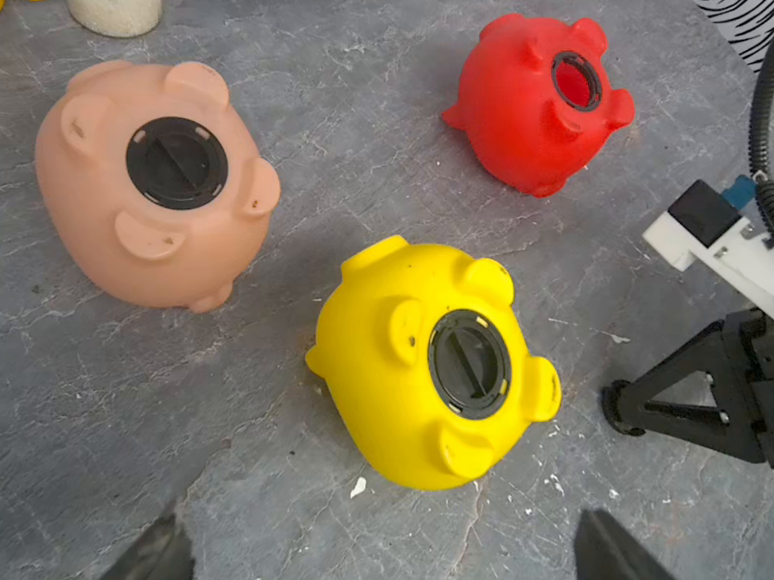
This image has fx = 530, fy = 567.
[request] To describe the yellow pig at pixel <366, 384> compared to the black plug at pixel <176, 163> in real life, which word is inaccurate, smaller or bigger?
A: bigger
B: smaller
[reply] B
[request] Suppose a gap were cut just big enough for the yellow pig at pixel <366, 384> to drop through. Could the seated plug at pixel <466, 366> be dropped through it?
A: yes
B: no
[reply] A
[request] If the photo were rotated a quarter turn counterclockwise, would the black plug at pixel <176, 163> end up nearer the bottom or top?
A: bottom
B: top
[reply] A
[request] If your eyes travel down the frame, which of the black plug at pixel <176, 163> or the seated plug at pixel <466, 366> is the final one they meet?
A: the seated plug
B: the black plug
[reply] A
[request] If the ratio of the length of the black plug at pixel <176, 163> to the length of the red pig at pixel <514, 121> were reported as less than 1, would that be an error?
A: yes
B: no
[reply] B
[request] If a marble started at the pink pig at pixel <94, 221> and rolled straight toward the right edge of the photo, would it cross the photo's centre line?
A: yes
B: no
[reply] A
